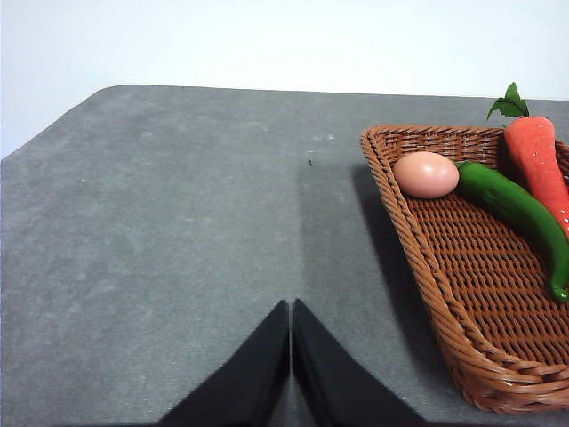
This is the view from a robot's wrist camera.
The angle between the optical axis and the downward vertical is 57 deg.
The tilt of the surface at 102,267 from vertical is 90 deg.
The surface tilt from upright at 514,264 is 88 deg.
